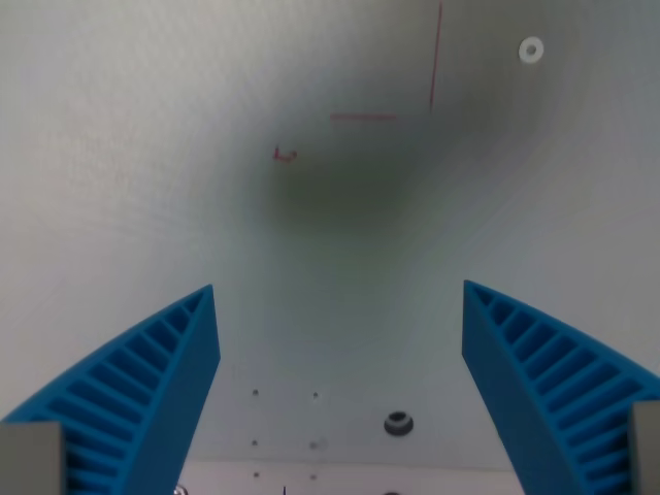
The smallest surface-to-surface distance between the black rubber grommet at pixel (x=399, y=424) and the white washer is 206 millimetres.
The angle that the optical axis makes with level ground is 70°.
